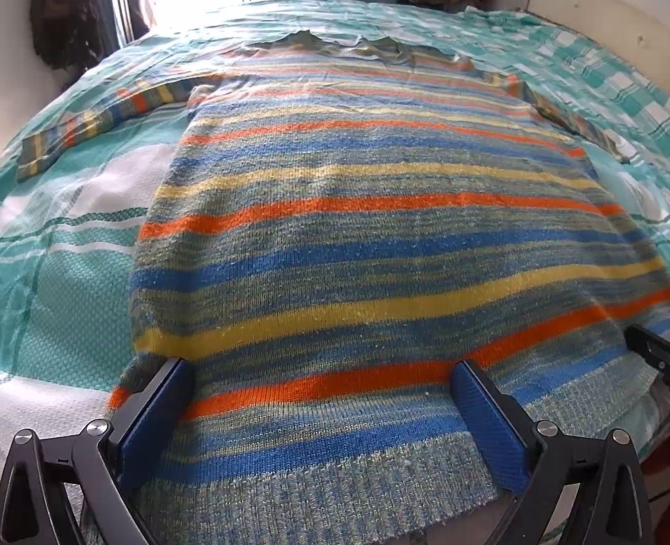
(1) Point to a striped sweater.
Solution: (374, 243)
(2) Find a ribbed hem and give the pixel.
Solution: (324, 503)
